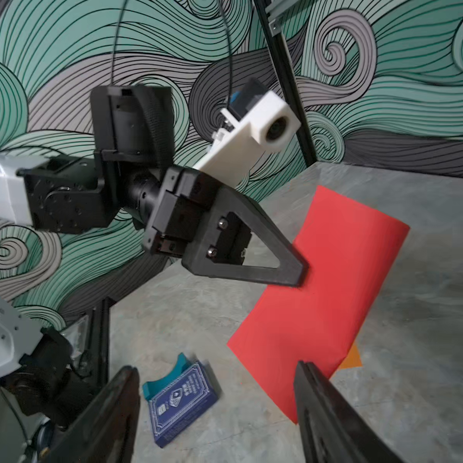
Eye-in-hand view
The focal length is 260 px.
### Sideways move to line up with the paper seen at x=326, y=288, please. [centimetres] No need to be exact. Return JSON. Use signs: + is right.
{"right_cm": 6}

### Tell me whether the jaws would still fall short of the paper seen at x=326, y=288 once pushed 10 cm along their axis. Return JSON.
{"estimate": false}

